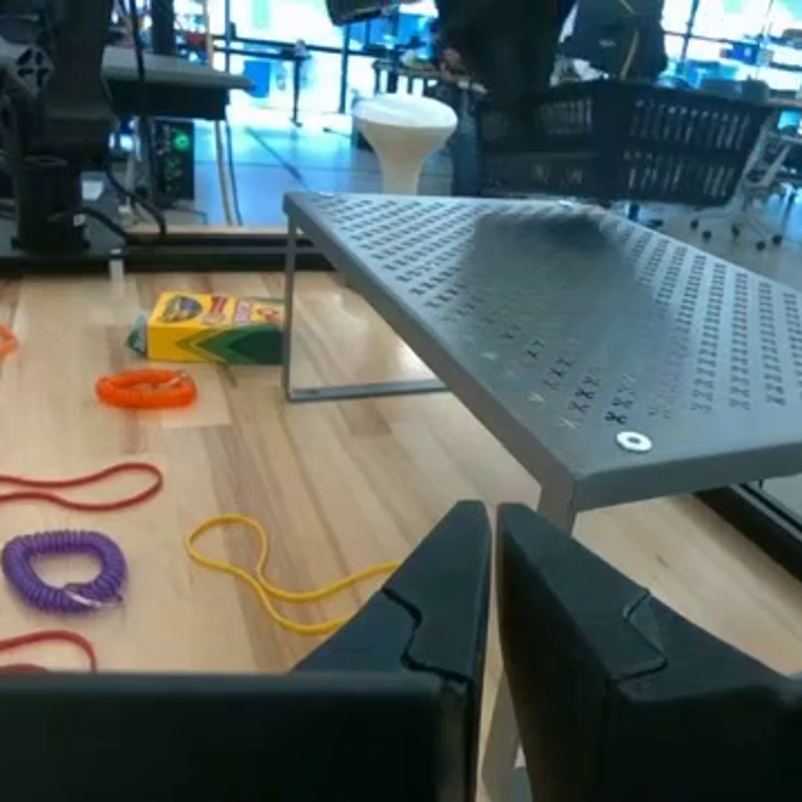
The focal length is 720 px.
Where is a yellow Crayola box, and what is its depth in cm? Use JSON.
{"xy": [208, 326], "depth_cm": 51.7}
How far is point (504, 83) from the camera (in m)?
0.386
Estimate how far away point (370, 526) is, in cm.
37.3
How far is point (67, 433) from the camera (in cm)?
42.0
